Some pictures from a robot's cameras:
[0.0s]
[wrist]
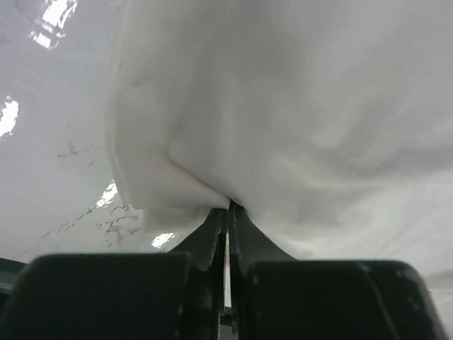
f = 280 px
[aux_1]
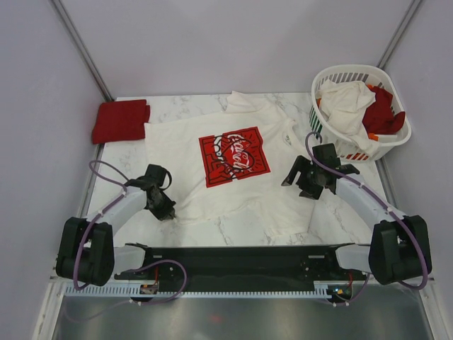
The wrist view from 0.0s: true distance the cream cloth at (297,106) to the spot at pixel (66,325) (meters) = 0.108
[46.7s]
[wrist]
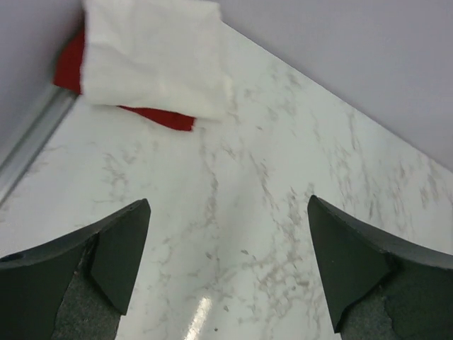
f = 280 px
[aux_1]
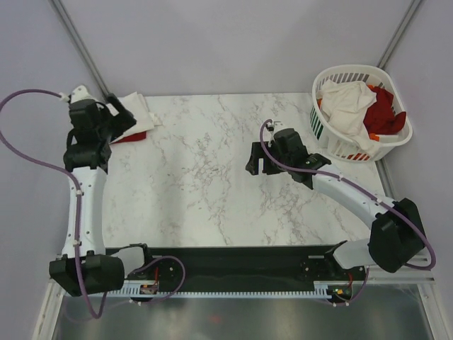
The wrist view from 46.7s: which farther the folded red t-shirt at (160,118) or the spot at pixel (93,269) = folded red t-shirt at (160,118)
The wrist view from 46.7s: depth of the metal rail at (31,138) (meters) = 0.403
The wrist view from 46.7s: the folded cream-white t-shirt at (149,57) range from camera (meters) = 0.416
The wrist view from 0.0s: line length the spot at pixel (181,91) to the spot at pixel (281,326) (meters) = 0.092
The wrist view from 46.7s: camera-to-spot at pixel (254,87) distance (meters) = 0.550
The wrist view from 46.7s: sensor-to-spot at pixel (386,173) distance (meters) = 0.626
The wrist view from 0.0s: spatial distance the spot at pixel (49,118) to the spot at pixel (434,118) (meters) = 0.166
